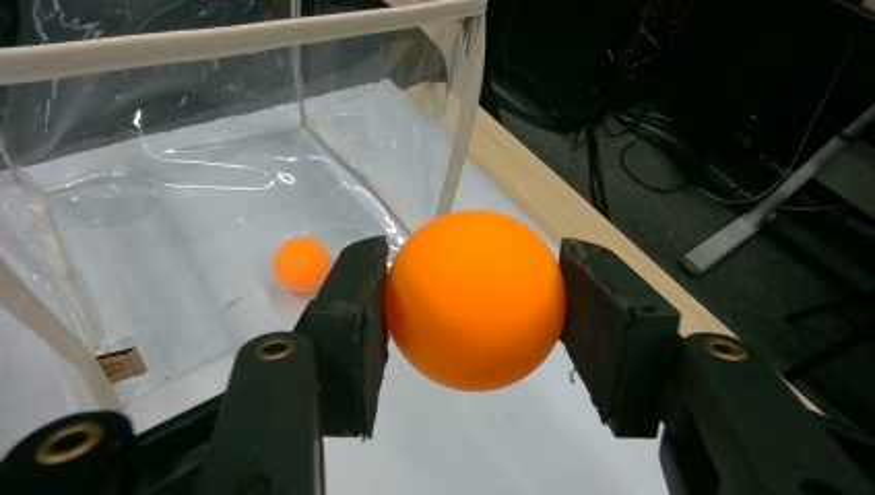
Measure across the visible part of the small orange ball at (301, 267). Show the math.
True size ≈ 3.8 cm
Edges: (301, 238), (301, 291)
Apparent size = 291 − 238 = 53 px
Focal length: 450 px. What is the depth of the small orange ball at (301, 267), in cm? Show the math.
Depth = focal length × true size ÷ apparent size = 450 × 3.8 ÷ 53 = 32.3 cm
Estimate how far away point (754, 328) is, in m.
1.21
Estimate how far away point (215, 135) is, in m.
0.42
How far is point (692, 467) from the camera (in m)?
0.06
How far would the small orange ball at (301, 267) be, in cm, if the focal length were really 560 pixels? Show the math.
Depth = focal length × true size ÷ apparent size = 560 × 3.8 ÷ 53 = 40.2 cm
